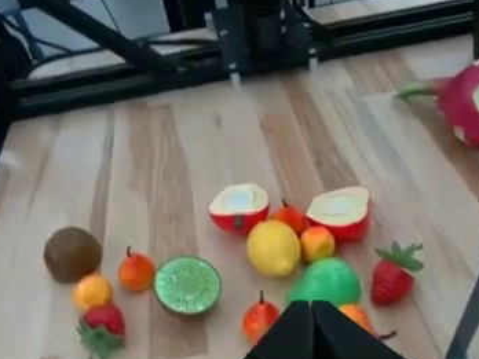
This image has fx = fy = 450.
**Does the lemon have a width larger than 30 mm? Write 1 for yes and 0 for no.**
1

**the depth at the brown fruit at pixel (x=72, y=252)?**
Around 387 mm.

**I need the actual distance from the brown fruit at pixel (x=72, y=252) to the green fruit at pixel (x=325, y=281), not the on-screen one.**
Looks like 219 mm.

**Let me know the depth of the green fruit at pixel (x=325, y=281).**
The camera is 345 mm from the green fruit at pixel (x=325, y=281).

